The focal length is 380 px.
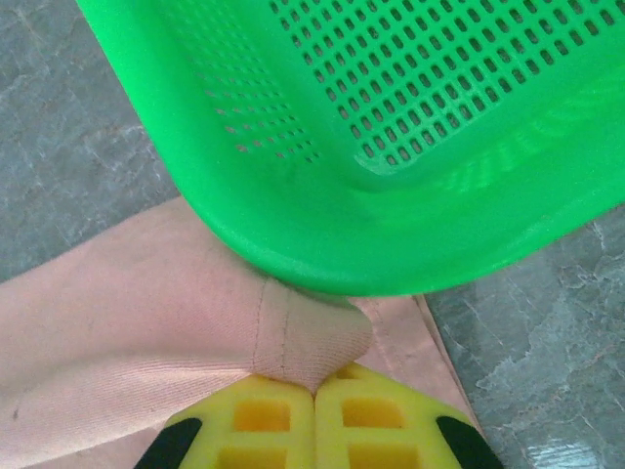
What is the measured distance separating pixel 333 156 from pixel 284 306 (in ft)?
0.344

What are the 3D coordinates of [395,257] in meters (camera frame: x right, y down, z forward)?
(0.019, 0.006, 0.093)

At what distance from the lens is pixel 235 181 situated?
0.352 feet

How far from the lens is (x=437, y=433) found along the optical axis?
59 mm

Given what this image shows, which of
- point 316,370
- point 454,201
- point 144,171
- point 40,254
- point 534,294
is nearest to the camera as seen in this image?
point 316,370

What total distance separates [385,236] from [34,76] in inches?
10.93

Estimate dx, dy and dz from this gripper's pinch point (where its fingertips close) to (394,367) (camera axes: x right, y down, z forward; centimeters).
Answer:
(3.8, 3.2, 9.3)

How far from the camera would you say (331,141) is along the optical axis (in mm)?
188

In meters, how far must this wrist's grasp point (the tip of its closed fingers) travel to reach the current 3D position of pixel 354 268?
0.028

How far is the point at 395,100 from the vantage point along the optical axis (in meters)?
0.184

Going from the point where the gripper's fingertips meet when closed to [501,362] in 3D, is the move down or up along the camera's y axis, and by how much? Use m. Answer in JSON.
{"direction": "down", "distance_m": 0.025}

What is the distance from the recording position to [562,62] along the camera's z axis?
0.164m

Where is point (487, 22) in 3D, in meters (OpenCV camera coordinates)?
(0.078, -0.095, 0.172)

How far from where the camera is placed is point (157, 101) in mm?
109

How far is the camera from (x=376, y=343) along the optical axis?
189 mm

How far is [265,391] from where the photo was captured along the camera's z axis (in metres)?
0.073

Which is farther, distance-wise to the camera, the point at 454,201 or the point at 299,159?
the point at 299,159

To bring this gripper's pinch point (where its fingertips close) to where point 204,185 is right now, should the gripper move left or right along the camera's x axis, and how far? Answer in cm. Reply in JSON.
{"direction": "left", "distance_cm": 3.1}

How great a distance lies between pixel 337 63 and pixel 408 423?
174mm

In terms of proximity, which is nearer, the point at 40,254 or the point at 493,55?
the point at 493,55

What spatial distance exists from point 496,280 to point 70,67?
0.282 meters

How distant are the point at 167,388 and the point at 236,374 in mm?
27

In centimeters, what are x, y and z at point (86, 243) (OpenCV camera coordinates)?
(-14.1, 0.8, 23.2)

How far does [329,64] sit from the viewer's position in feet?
0.645

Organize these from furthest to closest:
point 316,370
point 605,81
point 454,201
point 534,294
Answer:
point 534,294
point 605,81
point 454,201
point 316,370

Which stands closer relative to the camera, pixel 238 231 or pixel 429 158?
pixel 238 231
